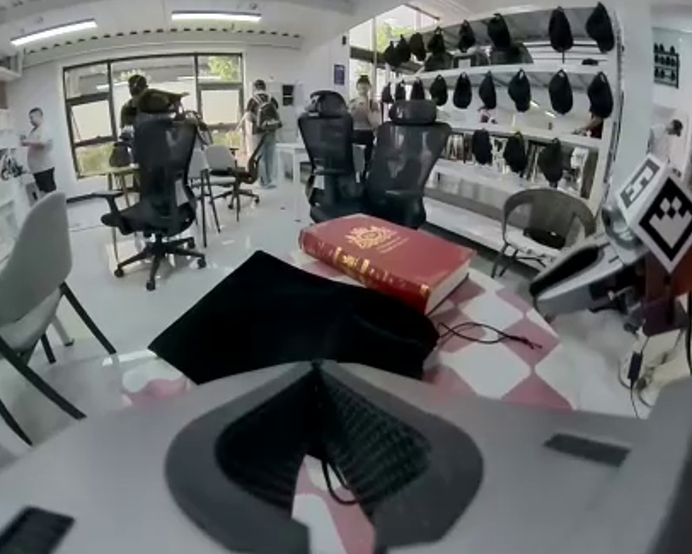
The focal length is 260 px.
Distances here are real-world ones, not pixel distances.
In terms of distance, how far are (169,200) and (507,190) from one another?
223.4cm

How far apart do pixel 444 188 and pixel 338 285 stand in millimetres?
2890

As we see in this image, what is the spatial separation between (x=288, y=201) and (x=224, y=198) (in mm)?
934

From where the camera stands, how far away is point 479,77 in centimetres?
149.0

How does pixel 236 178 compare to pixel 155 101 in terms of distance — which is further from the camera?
pixel 236 178

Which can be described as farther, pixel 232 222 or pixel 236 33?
pixel 236 33

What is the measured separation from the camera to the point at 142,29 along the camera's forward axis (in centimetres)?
211.0

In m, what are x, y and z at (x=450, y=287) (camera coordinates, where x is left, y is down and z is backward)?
(-0.160, 0.018, -0.387)

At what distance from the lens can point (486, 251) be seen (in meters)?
2.187

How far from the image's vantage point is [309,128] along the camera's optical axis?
151.7cm

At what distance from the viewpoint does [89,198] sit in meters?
3.050

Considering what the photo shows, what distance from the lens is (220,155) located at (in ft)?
7.746

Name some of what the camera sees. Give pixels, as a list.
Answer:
- thin cord (329,488)

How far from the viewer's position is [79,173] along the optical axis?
2782mm

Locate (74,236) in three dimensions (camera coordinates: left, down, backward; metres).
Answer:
(2.904, -0.334, -1.847)

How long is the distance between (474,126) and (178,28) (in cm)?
461.3

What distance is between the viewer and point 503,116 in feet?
5.364

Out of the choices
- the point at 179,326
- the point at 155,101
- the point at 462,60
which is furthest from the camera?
the point at 462,60
